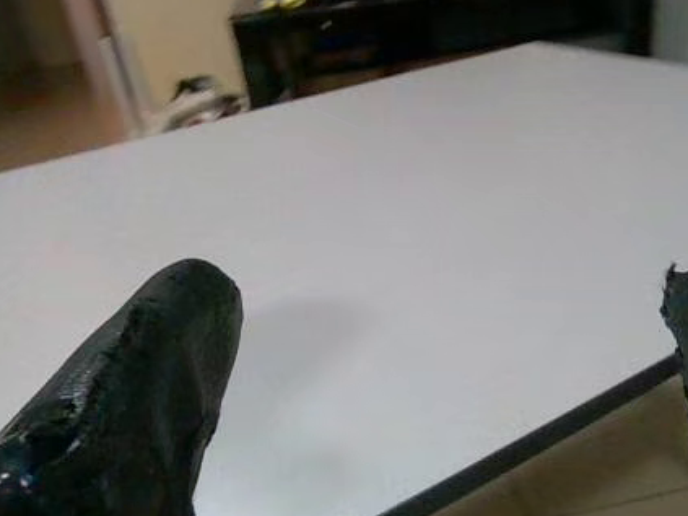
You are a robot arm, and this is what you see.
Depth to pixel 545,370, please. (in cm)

About 31.9 centimeters.

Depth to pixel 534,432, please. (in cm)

About 28.4 centimeters.

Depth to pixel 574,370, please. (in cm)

About 31.5 centimeters.

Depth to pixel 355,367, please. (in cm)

About 35.0 centimeters.

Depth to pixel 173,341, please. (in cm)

About 8.2 centimeters.

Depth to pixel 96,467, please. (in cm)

About 6.6 centimeters.

